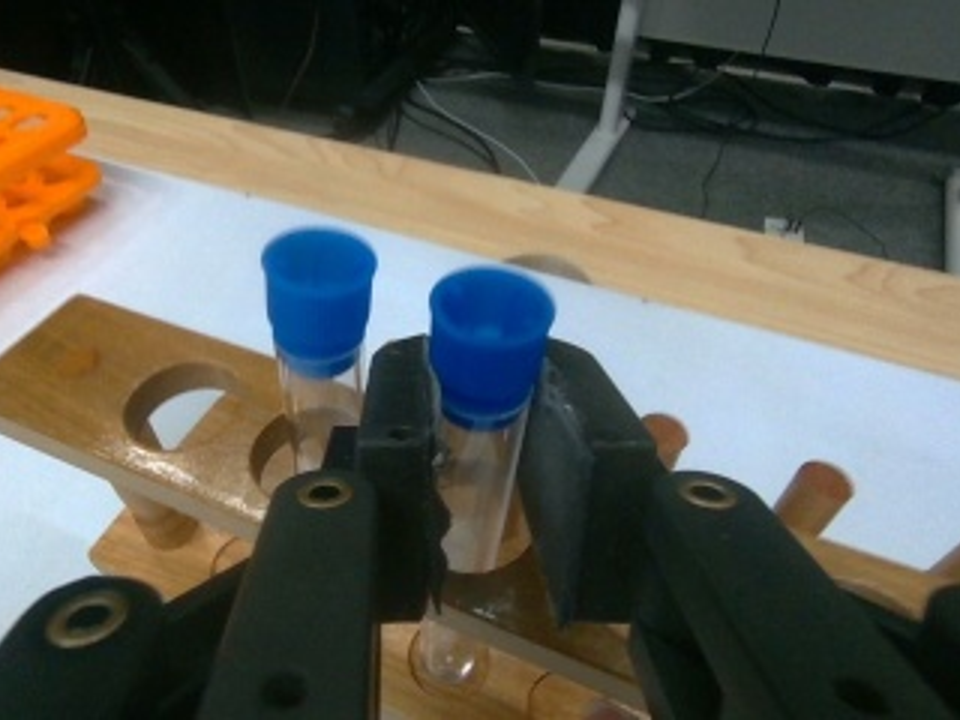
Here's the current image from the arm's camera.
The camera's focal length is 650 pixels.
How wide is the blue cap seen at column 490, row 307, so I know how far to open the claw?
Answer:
0.013 m
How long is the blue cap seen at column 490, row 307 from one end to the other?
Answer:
0.019 m
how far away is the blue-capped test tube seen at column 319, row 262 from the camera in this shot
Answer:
0.094 m
